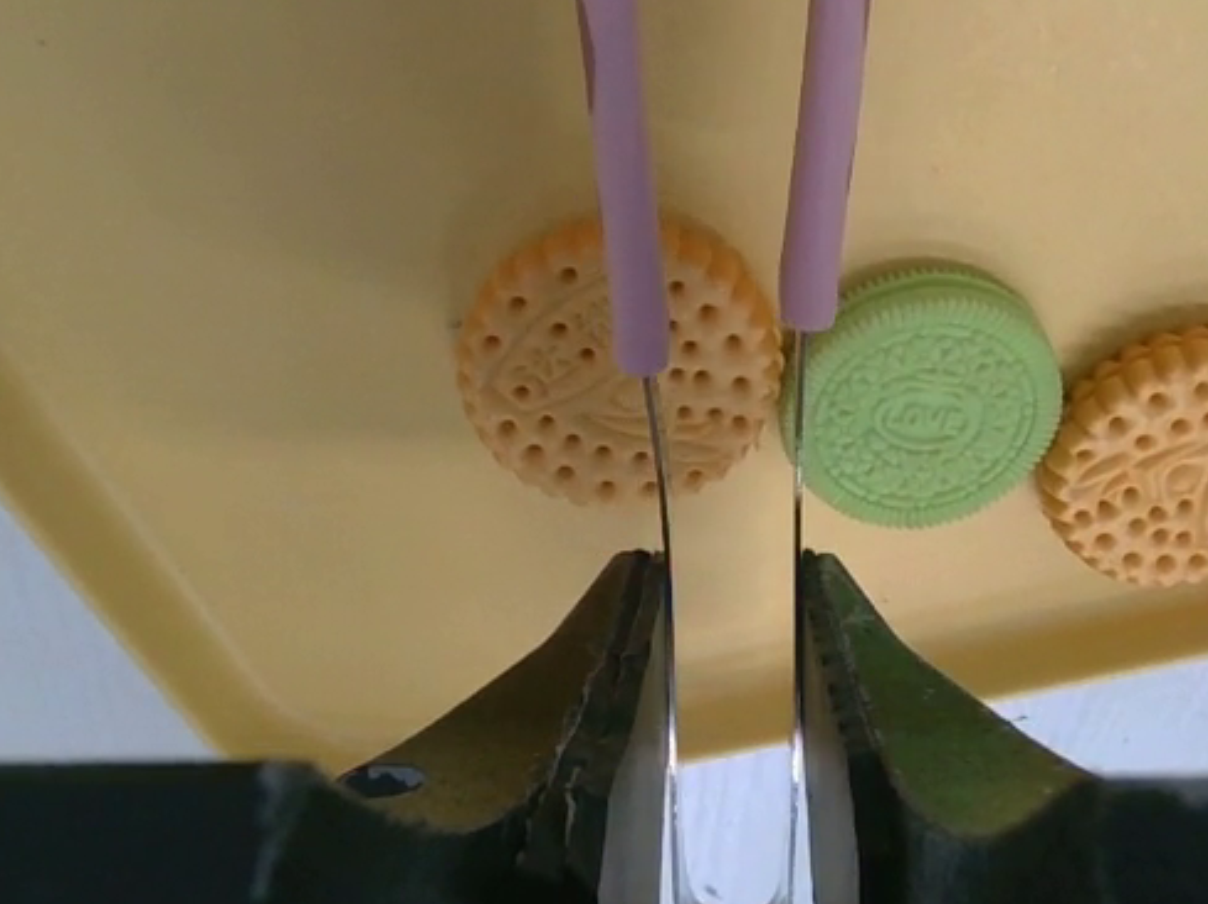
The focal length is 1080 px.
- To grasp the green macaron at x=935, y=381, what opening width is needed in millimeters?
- Looks like 40 millimeters.
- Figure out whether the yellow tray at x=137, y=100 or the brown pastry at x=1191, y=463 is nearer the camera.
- Should be the yellow tray.
